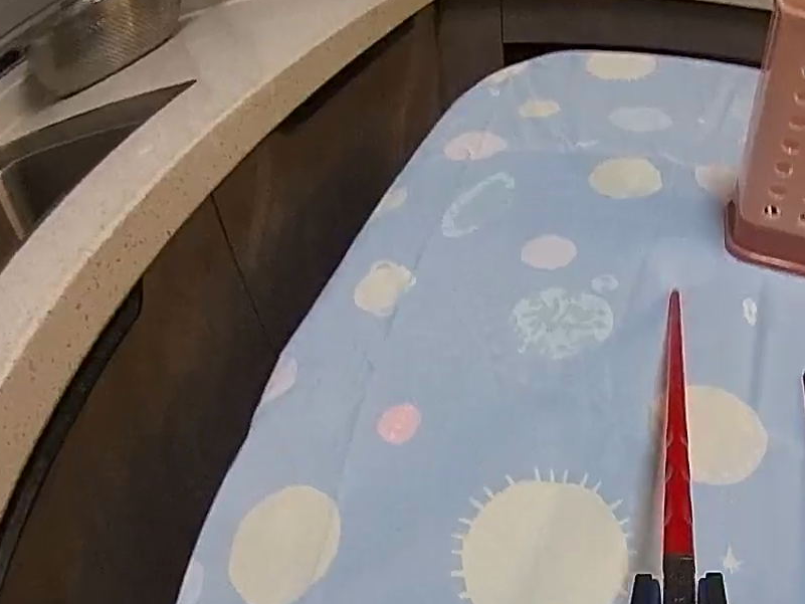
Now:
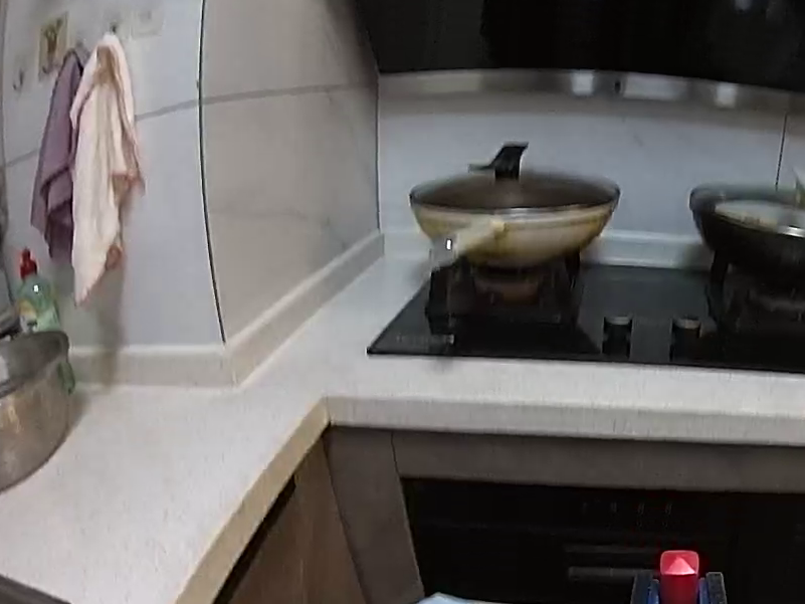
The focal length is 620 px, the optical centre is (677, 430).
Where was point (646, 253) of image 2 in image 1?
out of view
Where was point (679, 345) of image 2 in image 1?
out of view
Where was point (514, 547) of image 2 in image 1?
hidden
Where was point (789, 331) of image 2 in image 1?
out of view
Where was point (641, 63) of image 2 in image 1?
out of view
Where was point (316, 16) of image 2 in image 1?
out of view
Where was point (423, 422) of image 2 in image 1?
out of view
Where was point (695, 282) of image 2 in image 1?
out of view
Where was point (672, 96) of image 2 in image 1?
out of view
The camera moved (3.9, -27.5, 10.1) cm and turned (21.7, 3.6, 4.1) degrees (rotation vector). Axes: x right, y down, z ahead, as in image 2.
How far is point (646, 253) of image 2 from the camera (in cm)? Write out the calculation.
Match in image 1: out of view, so can't triangulate
Depth by eye: about 117.4 cm
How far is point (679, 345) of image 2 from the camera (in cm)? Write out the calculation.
Match in image 1: out of view, so can't triangulate
Depth by eye: about 84.0 cm
